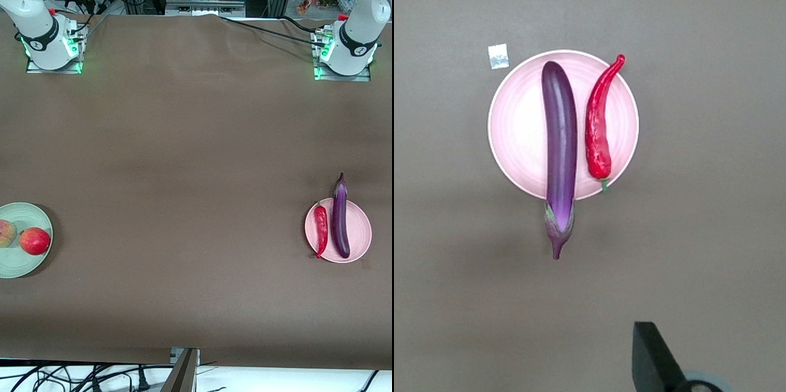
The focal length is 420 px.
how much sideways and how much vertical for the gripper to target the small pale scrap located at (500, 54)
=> Left by 0.041 metres, up by 0.186 metres
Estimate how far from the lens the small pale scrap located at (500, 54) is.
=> Around 0.554 metres
